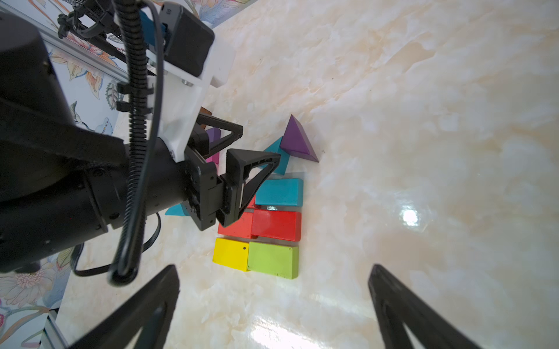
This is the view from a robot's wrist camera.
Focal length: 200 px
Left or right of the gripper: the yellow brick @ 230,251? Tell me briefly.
Left, no doubt.
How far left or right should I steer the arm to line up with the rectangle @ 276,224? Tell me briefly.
For the rectangle @ 276,224: 0.3 centimetres right.
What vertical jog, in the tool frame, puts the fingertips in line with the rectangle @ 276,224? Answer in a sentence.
Move the gripper 6.9 centimetres down.
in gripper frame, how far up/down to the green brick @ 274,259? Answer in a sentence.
It's 9.6 centimetres down in the gripper's frame.
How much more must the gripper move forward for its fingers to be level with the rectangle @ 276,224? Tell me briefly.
11.3 centimetres ahead.
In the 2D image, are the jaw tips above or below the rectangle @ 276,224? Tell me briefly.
In the 2D image, the jaw tips are below the rectangle @ 276,224.
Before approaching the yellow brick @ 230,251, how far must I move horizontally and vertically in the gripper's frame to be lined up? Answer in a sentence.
Go 5.7 centimetres left and 11.7 centimetres down.
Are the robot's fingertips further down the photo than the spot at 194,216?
Yes.
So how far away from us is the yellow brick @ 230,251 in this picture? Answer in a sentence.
I'd say 25.4 centimetres.
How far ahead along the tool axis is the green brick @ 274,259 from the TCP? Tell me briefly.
Still 9.0 centimetres.
